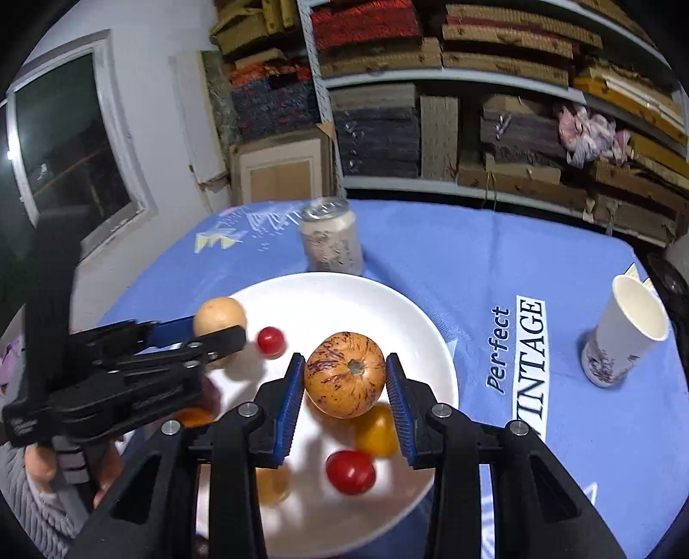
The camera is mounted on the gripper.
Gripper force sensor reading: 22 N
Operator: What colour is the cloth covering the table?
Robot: Predominantly blue
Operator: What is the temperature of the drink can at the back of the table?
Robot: The temperature of the can cannot be determined from the photo.
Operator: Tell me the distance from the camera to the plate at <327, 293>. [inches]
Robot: 10.5 inches
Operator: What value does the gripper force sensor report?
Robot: The gripper force sensor reports 22 N.
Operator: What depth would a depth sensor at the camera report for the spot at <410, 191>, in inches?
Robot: 45.9 inches
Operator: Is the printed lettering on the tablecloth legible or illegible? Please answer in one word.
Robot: Legible
